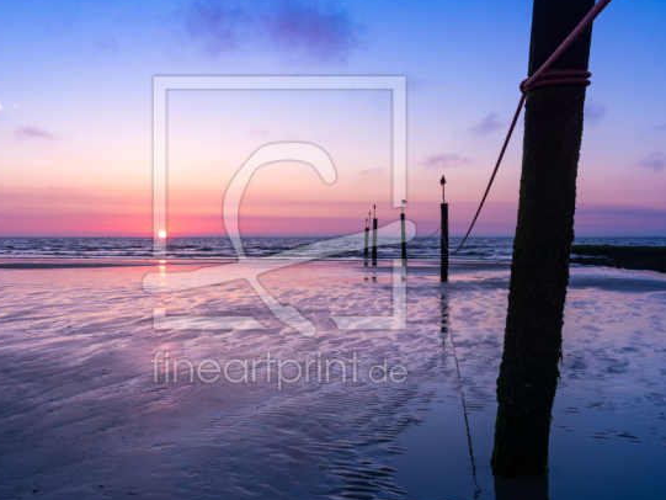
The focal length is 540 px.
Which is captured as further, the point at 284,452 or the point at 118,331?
the point at 118,331

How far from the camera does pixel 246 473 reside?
13.0ft

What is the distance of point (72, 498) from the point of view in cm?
345

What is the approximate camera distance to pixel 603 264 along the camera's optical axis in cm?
3498

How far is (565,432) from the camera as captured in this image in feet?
16.6

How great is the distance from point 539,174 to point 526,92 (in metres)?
0.57

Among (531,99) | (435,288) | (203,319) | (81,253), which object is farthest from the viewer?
(81,253)

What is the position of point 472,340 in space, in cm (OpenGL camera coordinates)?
(228, -150, -924)

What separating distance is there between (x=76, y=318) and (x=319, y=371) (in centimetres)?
612

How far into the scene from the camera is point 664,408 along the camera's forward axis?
5805 millimetres

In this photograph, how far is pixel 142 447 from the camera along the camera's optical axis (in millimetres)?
4340

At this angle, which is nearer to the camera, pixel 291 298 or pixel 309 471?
pixel 309 471

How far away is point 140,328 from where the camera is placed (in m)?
9.72

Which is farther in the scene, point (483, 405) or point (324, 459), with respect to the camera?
point (483, 405)

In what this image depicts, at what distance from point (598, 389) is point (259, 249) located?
6063 cm

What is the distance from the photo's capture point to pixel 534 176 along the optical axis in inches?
140

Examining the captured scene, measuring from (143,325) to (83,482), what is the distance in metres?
6.58

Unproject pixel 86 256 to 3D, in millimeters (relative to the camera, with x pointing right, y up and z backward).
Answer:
(-20565, -602, -42856)

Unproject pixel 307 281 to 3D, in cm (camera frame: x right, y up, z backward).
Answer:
(-105, -122, -2076)

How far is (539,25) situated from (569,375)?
4898 mm

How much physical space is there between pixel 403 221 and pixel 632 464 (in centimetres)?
2436

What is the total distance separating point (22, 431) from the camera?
452cm

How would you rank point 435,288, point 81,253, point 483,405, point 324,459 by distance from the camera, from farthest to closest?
point 81,253
point 435,288
point 483,405
point 324,459
